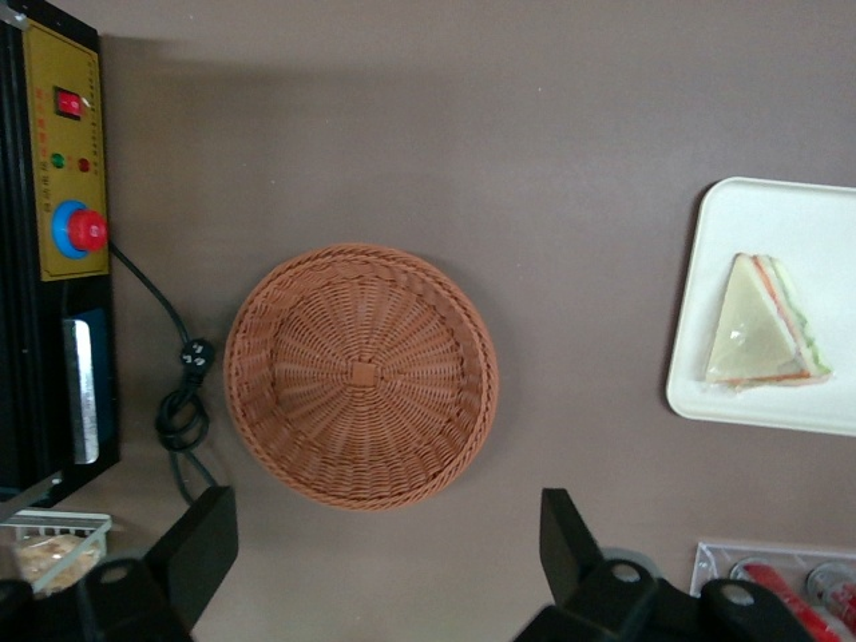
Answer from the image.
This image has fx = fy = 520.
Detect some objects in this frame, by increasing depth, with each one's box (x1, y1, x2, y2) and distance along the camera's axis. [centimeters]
black yellow control box: [0, 0, 119, 504], 51.2 cm
white rectangular plate: [666, 178, 856, 435], 54.7 cm
wrapped sandwich: [705, 253, 831, 388], 56.0 cm
brown wicker basket: [225, 245, 498, 511], 58.7 cm
clear plastic container: [689, 542, 856, 642], 62.2 cm
clear plastic container: [0, 510, 112, 595], 63.0 cm

